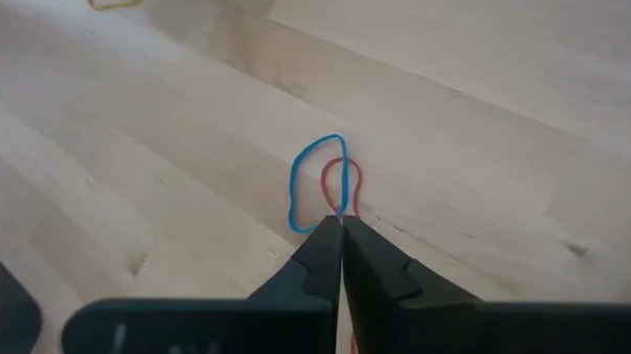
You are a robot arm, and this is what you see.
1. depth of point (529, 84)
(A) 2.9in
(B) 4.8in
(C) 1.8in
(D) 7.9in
(D) 7.9in
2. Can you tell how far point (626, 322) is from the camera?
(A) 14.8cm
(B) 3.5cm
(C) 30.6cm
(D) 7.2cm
(B) 3.5cm
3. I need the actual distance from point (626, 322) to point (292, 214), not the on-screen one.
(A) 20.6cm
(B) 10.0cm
(A) 20.6cm
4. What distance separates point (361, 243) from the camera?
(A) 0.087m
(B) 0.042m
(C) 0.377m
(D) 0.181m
(A) 0.087m
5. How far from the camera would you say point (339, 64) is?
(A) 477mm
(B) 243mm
(B) 243mm
